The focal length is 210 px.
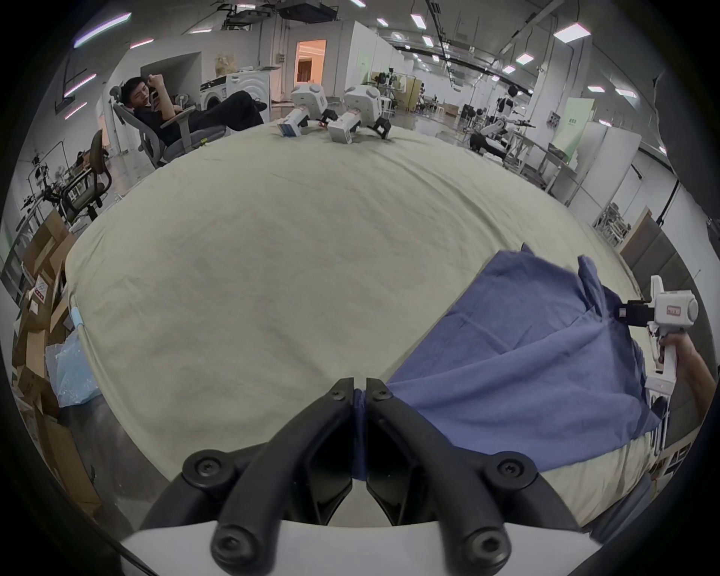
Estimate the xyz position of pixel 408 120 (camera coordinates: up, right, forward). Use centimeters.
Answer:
(383.0, 108.8, 380.5)

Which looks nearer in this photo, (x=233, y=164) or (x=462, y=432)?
(x=462, y=432)

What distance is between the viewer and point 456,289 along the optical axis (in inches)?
8.87

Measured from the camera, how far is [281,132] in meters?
0.511

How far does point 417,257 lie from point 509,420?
7.93 inches

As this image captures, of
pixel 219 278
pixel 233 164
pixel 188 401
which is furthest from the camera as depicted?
pixel 233 164

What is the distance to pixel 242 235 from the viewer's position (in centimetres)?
22.9

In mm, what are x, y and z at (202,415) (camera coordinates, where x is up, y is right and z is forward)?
(-96, -119, 112)

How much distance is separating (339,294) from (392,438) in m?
0.146

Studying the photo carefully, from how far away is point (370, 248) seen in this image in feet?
0.802

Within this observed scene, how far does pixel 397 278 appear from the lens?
0.724 ft

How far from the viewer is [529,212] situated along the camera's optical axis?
0.461 meters

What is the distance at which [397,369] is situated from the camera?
16.0 centimetres

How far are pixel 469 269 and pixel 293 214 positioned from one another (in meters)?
0.242

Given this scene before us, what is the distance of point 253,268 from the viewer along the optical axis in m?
0.202

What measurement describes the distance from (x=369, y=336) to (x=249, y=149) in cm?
56.9

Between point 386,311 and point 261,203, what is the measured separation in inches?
9.28

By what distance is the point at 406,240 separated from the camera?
0.867 feet

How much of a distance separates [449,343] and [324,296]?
121 millimetres

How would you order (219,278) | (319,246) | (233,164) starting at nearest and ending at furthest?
(219,278) < (319,246) < (233,164)

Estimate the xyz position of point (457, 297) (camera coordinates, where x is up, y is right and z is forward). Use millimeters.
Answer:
(-10, 106, 219)

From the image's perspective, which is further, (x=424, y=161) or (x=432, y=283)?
(x=424, y=161)

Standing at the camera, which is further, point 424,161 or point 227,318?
point 424,161
